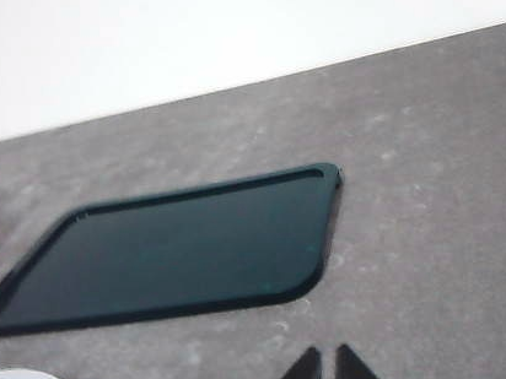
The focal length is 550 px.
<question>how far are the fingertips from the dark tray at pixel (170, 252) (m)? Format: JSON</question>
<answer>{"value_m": 0.317}</answer>
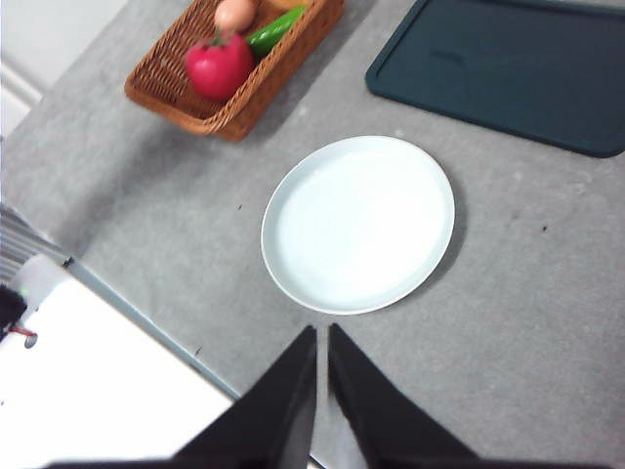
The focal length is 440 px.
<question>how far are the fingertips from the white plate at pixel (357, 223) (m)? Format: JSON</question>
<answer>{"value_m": 0.305}</answer>
